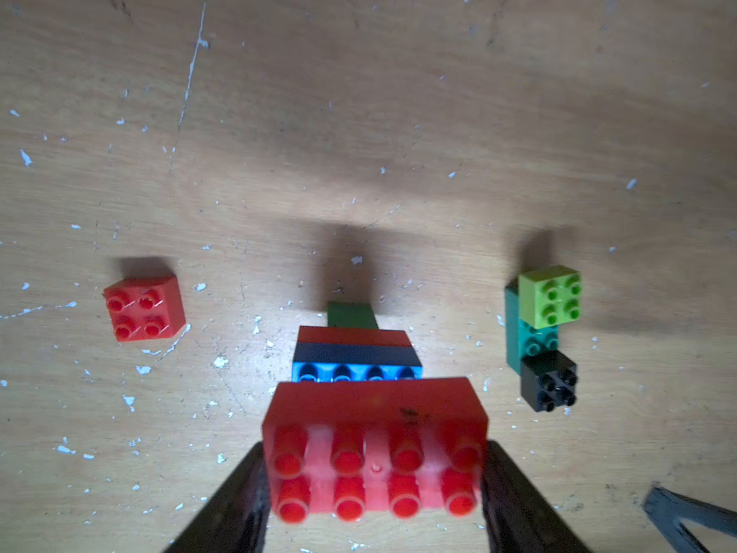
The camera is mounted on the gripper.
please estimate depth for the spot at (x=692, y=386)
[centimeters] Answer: 30 centimeters
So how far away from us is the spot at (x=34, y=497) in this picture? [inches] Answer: 9 inches
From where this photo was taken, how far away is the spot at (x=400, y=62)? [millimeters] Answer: 184 millimeters
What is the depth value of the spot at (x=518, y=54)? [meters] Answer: 0.19 meters
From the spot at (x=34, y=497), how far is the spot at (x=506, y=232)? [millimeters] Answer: 391 millimeters
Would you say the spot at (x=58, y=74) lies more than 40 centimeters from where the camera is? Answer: no
